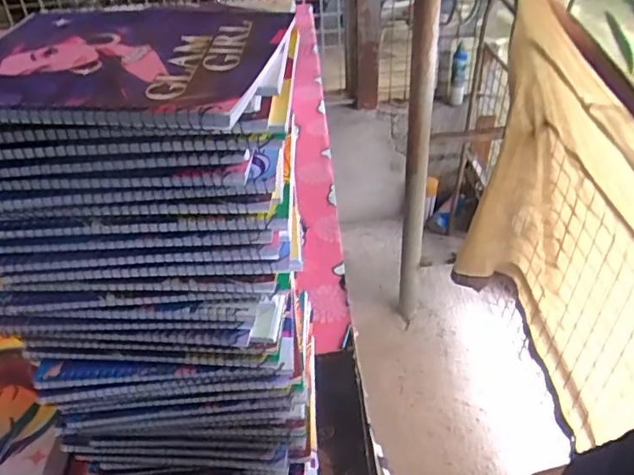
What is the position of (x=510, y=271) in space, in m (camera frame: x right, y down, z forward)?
(0.625, 0.109, 1.867)

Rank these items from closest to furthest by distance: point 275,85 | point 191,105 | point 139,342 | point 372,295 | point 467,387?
point 191,105, point 275,85, point 139,342, point 467,387, point 372,295

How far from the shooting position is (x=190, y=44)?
1.108 ft

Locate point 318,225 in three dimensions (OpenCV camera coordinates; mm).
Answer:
(2, -20, 923)

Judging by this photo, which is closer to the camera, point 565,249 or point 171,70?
point 171,70

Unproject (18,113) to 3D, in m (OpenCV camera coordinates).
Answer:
(-0.153, -0.064, 0.280)

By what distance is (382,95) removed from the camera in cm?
214.5

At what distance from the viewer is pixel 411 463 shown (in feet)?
5.226

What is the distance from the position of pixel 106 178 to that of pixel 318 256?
21.91 inches

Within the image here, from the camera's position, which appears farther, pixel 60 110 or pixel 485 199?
pixel 485 199

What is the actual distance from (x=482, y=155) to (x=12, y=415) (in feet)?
6.721

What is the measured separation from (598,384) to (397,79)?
4.167 feet

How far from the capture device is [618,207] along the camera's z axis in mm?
1243

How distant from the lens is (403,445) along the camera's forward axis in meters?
1.630

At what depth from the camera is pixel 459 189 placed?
2.382m

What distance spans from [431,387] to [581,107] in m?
0.903

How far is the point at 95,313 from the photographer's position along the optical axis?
1.288ft

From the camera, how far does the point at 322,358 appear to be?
0.723m

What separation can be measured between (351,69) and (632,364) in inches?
51.96

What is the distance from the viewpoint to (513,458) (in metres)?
1.590

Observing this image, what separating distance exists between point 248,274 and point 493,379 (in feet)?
5.087

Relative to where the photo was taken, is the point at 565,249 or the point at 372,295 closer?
the point at 565,249

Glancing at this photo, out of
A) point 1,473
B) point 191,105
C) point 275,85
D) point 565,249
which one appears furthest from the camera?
point 565,249
